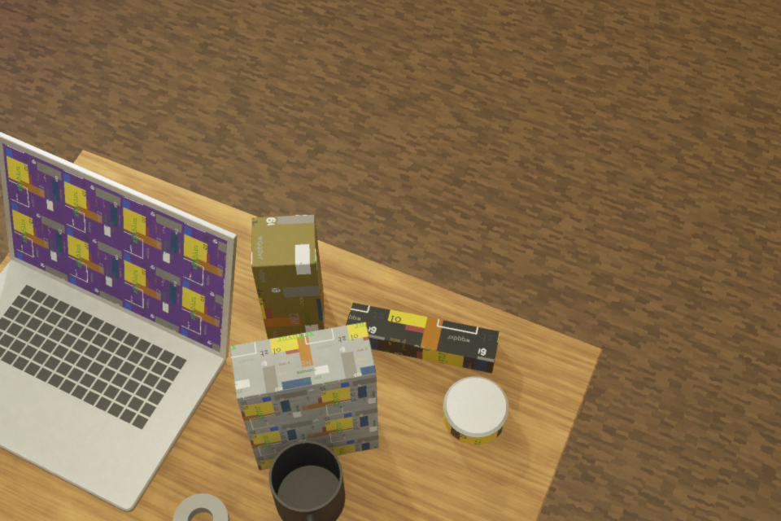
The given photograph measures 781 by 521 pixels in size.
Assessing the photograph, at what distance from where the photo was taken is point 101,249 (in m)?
1.452

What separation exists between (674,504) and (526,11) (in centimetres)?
140.9

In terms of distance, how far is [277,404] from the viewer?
1.241 meters

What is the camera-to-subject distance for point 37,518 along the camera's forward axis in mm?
1376

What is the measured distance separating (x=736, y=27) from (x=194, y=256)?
2.095 m

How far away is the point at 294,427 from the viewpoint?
4.290ft

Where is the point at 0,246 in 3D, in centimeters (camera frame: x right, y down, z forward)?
(-94.1, -3.4, 263.8)

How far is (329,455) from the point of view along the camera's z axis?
1346 millimetres

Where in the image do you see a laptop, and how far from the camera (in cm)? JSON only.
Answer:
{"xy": [104, 323], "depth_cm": 150.1}

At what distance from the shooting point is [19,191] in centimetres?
145.7

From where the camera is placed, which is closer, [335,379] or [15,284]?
[335,379]

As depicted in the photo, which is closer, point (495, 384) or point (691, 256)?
point (495, 384)

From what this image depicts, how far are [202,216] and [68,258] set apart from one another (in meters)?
0.207

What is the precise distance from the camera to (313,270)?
134.6 centimetres

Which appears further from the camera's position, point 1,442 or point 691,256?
point 691,256

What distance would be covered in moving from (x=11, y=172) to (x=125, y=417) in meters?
0.355

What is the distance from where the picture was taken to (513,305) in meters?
2.551

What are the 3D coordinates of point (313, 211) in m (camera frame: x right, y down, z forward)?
(-0.189, -0.121, 2.686)
